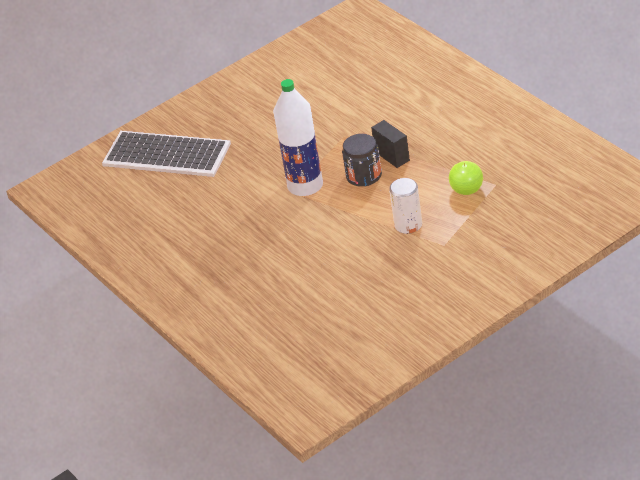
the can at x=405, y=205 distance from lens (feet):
14.1
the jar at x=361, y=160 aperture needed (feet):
0.3
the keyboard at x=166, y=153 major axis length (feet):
1.0
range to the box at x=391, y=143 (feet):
14.8
